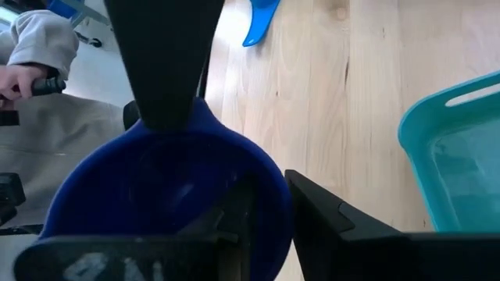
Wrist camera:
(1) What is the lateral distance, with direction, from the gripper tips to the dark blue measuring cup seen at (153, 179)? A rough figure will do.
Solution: For the dark blue measuring cup seen at (153, 179): 6 centimetres left.
